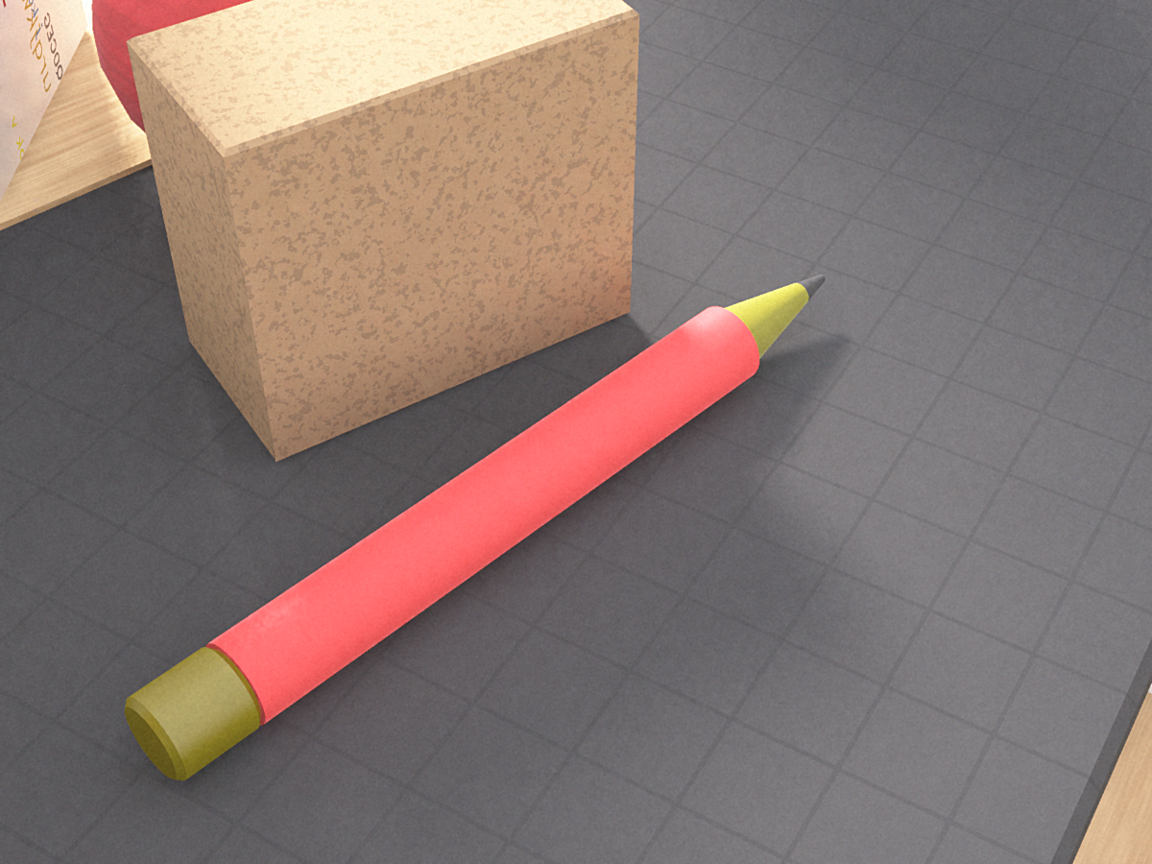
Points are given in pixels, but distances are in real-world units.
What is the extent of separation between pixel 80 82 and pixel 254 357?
4.94 inches

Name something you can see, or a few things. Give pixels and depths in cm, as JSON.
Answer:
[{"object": "box", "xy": [389, 193], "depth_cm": 26.3}]

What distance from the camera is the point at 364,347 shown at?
0.921ft

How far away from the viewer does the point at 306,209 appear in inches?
10.09

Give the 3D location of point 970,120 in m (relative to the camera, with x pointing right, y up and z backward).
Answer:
(0.082, 0.065, -0.358)

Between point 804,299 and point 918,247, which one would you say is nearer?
point 804,299

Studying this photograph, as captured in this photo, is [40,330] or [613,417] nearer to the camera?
[613,417]

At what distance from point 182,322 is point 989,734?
16.0 centimetres

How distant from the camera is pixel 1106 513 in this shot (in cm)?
27.9

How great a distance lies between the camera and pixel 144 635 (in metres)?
0.261

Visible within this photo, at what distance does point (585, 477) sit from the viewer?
10.72 inches

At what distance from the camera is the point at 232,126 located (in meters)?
0.246

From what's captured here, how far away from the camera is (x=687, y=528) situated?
0.907ft

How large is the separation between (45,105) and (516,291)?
0.413 ft

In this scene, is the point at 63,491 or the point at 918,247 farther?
the point at 918,247

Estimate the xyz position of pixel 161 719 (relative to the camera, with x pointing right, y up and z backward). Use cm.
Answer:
(-5.6, -3.9, -23.3)

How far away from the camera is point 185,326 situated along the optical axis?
31.1 cm
